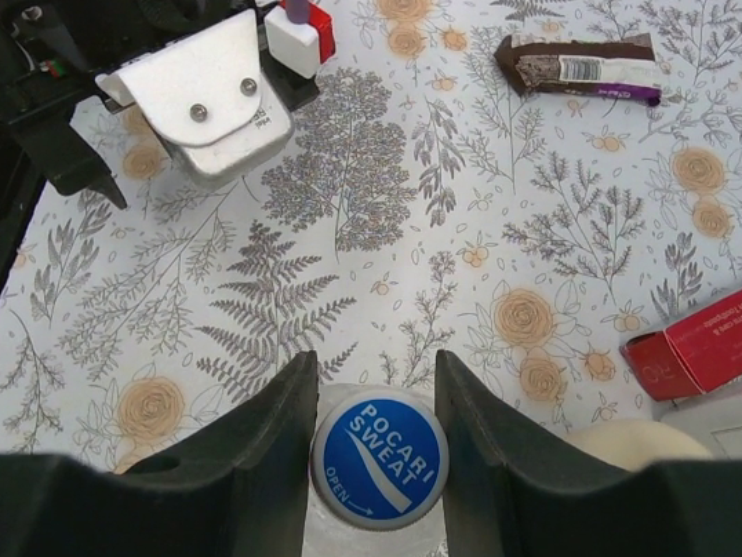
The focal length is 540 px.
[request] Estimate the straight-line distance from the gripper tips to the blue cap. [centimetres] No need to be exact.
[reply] approx. 4 centimetres
